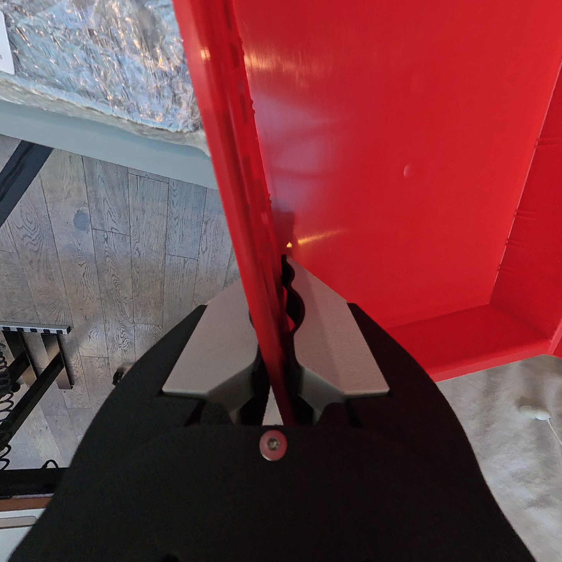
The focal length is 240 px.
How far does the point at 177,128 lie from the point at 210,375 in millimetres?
202

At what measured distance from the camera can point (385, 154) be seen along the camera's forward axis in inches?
5.85

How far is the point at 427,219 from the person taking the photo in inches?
6.70

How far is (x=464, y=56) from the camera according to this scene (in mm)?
132

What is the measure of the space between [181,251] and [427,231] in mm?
1274

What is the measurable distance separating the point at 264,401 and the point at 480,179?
0.200 meters

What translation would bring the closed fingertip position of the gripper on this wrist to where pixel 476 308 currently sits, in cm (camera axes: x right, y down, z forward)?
(17.5, 3.9, 5.7)

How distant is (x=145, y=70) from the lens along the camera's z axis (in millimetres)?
166

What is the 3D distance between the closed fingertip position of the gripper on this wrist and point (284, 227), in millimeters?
22

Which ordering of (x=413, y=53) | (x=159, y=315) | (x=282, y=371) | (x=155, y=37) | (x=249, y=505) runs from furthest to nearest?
(x=159, y=315), (x=155, y=37), (x=413, y=53), (x=282, y=371), (x=249, y=505)

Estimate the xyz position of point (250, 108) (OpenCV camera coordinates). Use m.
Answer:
(-0.016, -0.089, 0.122)

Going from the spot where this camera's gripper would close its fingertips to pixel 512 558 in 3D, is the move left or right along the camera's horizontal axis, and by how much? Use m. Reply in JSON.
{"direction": "right", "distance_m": 0.039}

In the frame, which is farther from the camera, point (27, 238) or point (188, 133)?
point (27, 238)

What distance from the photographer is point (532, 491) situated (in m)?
0.282

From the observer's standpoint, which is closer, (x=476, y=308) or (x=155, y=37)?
(x=155, y=37)

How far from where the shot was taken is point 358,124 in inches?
5.50

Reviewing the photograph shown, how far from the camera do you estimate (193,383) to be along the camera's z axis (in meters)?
0.066

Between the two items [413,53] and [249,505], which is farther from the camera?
[413,53]

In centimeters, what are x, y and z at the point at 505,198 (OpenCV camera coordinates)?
(16.4, -6.1, 17.3)

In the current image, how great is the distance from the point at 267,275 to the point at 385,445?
55mm

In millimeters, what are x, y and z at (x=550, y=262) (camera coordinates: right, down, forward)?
(190, -13, 166)

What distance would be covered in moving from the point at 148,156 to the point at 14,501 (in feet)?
4.205

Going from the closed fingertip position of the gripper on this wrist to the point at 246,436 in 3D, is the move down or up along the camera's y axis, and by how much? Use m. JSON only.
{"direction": "down", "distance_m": 0.048}

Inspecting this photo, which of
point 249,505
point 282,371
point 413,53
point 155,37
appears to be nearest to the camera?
point 249,505

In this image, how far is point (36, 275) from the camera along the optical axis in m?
1.230

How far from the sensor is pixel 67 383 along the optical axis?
5.432 feet

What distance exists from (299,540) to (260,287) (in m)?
0.052
